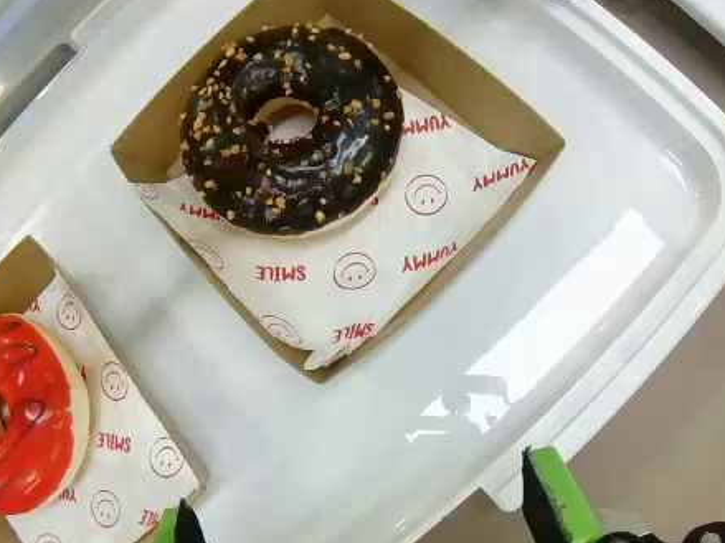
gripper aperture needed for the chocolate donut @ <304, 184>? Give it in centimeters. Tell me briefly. The breadth of the chocolate donut @ <304, 184> is about 8.9 centimeters.
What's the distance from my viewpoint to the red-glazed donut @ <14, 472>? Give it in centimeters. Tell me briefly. The red-glazed donut @ <14, 472> appears at a camera distance of 21.8 centimeters.
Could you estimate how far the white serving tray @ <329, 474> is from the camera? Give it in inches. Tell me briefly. From where the picture was taken, the white serving tray @ <329, 474> is about 8.9 inches away.
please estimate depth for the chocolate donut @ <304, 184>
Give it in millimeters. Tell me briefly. The chocolate donut @ <304, 184> appears at a camera distance of 223 millimeters.
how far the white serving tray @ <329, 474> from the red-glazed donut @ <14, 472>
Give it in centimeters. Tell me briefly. Between the white serving tray @ <329, 474> and the red-glazed donut @ <14, 472>, the distance is 12.7 centimeters.
